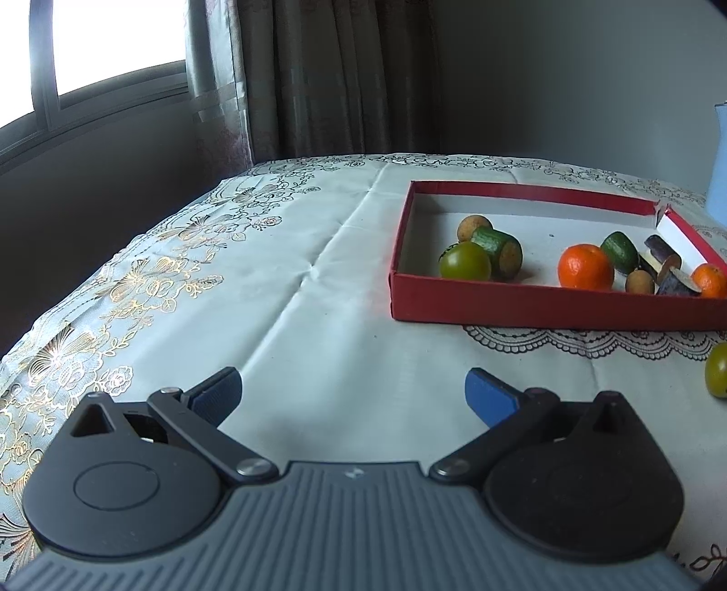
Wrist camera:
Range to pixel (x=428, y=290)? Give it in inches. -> Depth: 7.5 inches.
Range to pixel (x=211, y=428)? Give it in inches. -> Depth: 3.0 inches.
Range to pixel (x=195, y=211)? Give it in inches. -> Depth: 17.8 inches.
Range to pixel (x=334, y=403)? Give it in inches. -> Depth: 6.3 inches.
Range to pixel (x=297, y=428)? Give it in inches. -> Depth: 5.9 inches.
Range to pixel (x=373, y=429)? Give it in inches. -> Depth: 5.7 inches.
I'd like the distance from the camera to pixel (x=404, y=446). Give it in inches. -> 5.4 inches.
